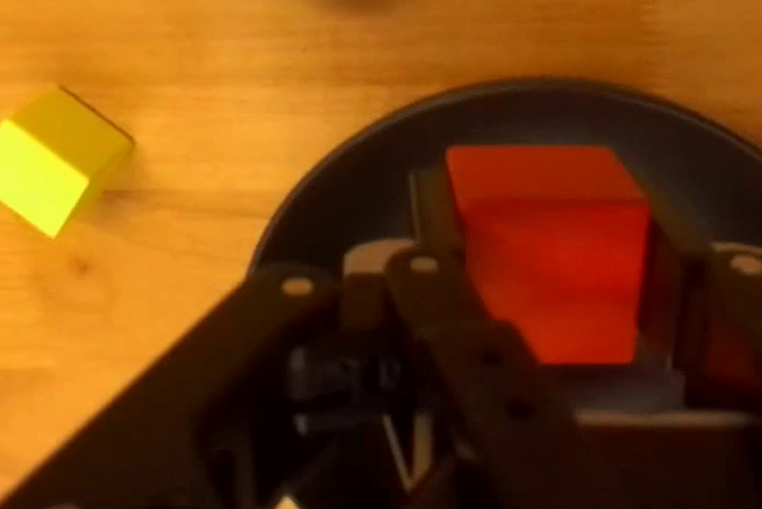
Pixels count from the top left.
If a robot sorting these two by position mixed up its rule and ordered them left-to-right instead of right-to-left, which comes first, the yellow block near (54, 156) or the red block near (550, 203)?
Answer:
the yellow block
Should a gripper that must stay clear of the red block near (550, 203) avoid moving right from the yellow block near (54, 156), as seen by the camera?
Answer:
yes
If depth is the z coordinate along the optical axis, pointing away from the lens, is the depth of the red block near (550, 203) higher than that of the yellow block near (54, 156)?
Answer:
no
